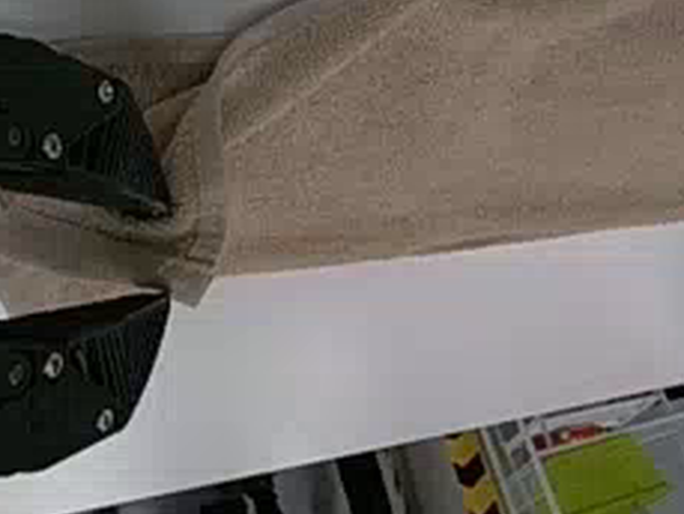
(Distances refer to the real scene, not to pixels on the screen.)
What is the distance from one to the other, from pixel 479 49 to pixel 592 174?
0.442ft

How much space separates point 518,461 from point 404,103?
88.78 inches

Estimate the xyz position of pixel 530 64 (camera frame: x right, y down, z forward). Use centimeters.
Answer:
(8.3, -8.4, 27.7)

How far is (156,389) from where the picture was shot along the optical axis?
45.8 centimetres

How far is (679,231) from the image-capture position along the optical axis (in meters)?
0.46

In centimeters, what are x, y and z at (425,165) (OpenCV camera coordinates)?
(4.2, -4.5, 31.6)

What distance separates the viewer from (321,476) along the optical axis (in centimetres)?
380.6

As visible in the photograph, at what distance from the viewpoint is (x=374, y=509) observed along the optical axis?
104.33 inches

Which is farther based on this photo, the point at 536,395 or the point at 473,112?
the point at 536,395

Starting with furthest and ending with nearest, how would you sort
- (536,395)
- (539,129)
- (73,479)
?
(536,395) → (73,479) → (539,129)

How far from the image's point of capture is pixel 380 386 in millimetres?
560

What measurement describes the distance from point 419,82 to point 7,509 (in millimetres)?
520

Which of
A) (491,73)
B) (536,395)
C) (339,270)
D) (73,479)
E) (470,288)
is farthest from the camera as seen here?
(536,395)

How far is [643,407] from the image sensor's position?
2.42 m

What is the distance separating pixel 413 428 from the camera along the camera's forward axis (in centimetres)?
68.3

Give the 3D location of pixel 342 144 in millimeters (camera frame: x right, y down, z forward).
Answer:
(1, -50, 290)

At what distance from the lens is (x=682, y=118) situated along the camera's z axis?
336 mm

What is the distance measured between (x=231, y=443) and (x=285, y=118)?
38.8 cm

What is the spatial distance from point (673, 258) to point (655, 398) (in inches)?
86.01

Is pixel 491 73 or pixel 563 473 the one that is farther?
pixel 563 473

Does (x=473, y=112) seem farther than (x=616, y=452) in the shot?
No

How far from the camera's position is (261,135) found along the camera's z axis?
0.27m

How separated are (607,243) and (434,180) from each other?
18.5 cm
